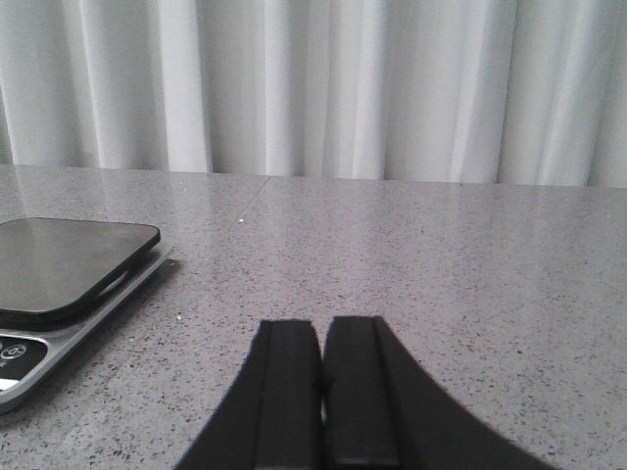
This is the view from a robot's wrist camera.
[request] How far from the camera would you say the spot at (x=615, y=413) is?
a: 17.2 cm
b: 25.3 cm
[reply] b
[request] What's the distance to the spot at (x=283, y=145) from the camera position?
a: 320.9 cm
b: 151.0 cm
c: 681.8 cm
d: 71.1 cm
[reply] d
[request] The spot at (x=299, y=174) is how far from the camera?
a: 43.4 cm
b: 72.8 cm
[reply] b
